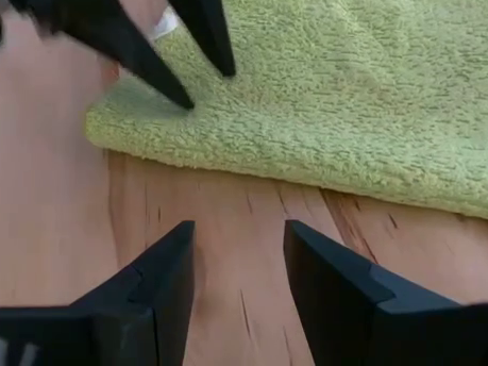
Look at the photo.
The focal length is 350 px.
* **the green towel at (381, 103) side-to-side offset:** right: 7 centimetres
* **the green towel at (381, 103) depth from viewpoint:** 15 centimetres
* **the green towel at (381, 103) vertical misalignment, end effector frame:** up: 3 centimetres
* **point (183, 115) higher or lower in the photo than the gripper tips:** higher
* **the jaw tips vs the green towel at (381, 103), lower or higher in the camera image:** lower
